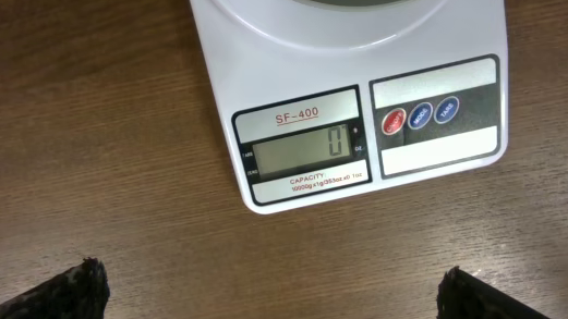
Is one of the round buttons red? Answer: Yes, one is red.
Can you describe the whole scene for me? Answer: A white digital scale sits on a brown wood-grain surface, with its small display and a row of round buttons facing the camera. The upper part of the scale is cut off by the top of the photo. Two dark gripper tips poke in at the lower left and lower right corners.
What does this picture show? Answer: It shows a white digital scale on a brown wooden-looking surface, seen from above with dark gripper tips at the lower corners.
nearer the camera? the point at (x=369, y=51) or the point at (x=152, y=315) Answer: The point at (x=369, y=51) is nearer the lens.
